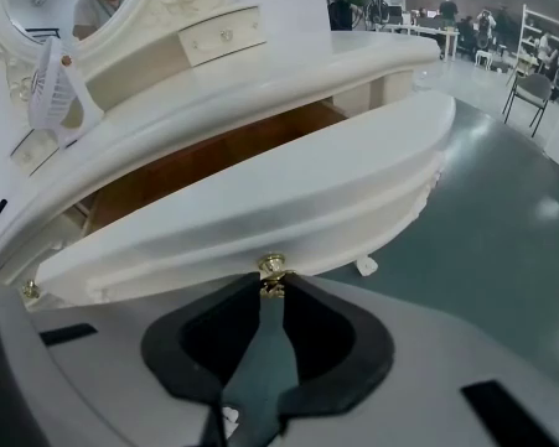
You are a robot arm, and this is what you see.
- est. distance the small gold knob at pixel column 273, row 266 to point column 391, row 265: 74.3 centimeters
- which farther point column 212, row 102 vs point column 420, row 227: Point column 420, row 227
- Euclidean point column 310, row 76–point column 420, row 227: 86.9 centimeters
